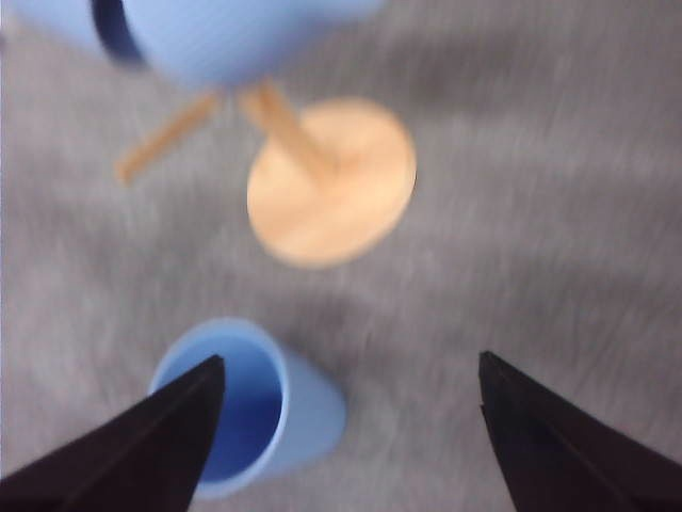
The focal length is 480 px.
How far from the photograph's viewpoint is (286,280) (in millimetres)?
390

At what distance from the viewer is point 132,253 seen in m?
0.47

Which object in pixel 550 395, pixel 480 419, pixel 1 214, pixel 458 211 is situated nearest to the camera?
pixel 550 395

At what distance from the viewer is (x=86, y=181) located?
54.7cm

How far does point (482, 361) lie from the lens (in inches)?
5.16

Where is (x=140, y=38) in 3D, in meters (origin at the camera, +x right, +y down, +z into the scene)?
(-0.080, -0.083, 0.186)

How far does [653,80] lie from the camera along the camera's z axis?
1.115 ft

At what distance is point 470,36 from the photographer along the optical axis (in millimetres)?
420

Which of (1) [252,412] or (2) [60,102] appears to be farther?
(2) [60,102]

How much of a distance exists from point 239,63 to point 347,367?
22.2 cm

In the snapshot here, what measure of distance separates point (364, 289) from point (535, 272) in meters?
0.12

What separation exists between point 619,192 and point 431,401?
18.4 centimetres

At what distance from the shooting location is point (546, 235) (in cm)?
32.5

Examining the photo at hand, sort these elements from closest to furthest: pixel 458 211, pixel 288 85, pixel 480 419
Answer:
pixel 480 419 → pixel 458 211 → pixel 288 85

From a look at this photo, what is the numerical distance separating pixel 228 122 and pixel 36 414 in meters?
0.33

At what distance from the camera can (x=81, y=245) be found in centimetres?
50.4

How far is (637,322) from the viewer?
28.4cm

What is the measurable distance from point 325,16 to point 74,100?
22.93 inches

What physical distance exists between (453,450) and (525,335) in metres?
0.08

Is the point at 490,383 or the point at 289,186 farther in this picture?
the point at 289,186

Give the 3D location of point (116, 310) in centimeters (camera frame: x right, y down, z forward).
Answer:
(-21.5, 5.2, 44.7)

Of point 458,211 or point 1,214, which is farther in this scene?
point 1,214

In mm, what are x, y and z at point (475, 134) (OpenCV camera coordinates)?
(98, -93, 377)
